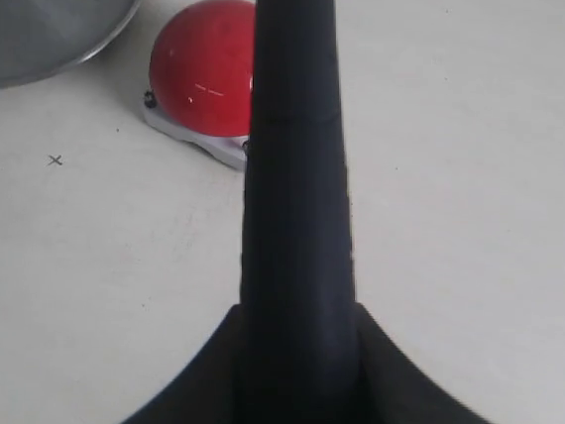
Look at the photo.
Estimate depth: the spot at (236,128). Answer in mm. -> 283 millimetres
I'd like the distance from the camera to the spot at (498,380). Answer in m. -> 0.298 metres
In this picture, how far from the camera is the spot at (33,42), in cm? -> 33.5 centimetres
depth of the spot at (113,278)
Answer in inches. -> 11.8 inches
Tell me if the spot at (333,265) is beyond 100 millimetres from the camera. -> no
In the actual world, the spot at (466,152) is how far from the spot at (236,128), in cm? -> 16.3 centimetres
